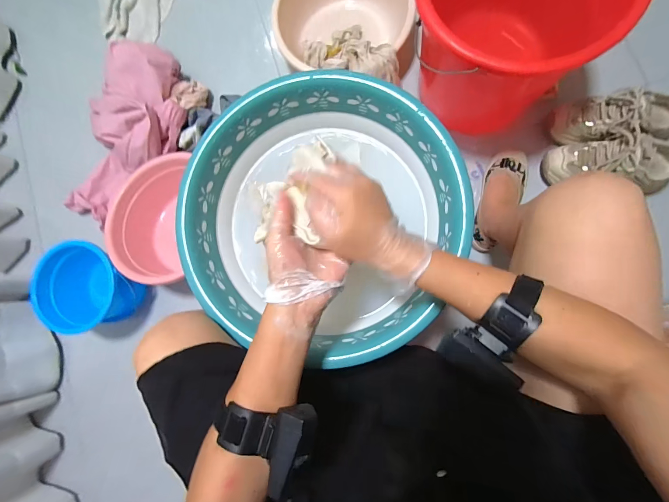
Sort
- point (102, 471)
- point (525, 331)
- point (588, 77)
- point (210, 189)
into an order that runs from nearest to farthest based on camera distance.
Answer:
point (525, 331)
point (210, 189)
point (588, 77)
point (102, 471)

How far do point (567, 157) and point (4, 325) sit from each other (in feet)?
4.459

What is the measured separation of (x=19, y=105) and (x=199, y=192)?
96.9 cm

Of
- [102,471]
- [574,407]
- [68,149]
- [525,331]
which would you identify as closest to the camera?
[525,331]

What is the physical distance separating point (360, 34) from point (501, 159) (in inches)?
18.68

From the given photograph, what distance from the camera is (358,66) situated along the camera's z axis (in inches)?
27.23

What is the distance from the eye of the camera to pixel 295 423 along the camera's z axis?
258mm

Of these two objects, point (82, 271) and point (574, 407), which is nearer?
point (574, 407)

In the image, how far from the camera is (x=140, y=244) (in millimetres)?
755

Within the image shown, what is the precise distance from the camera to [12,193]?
91.5 centimetres

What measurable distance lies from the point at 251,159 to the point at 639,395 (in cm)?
48.4

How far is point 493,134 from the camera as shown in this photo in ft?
2.355

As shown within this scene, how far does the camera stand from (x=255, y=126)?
446 mm

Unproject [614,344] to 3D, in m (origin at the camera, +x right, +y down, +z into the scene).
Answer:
(0.206, 0.069, 0.230)

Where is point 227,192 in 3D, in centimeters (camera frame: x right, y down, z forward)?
(-16.2, -8.9, 47.3)

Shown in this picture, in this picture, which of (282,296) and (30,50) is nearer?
(282,296)

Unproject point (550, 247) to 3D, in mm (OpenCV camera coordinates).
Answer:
(210, -3, 305)

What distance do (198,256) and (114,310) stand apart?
17.40 inches

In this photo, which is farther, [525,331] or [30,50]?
[30,50]

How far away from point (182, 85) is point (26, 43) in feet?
2.257

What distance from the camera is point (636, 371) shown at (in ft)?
0.695

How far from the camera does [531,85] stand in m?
0.619

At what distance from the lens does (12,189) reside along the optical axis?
91.3cm
